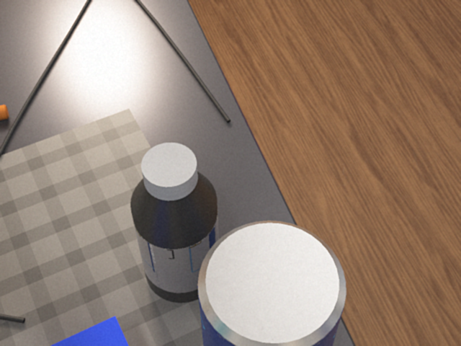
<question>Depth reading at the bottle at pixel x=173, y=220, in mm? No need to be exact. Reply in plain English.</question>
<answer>Looks like 383 mm.</answer>
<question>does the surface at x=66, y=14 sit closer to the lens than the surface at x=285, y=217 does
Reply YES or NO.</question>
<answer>NO</answer>
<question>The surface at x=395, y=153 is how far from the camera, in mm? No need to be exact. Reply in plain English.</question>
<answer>1345 mm from the camera.</answer>
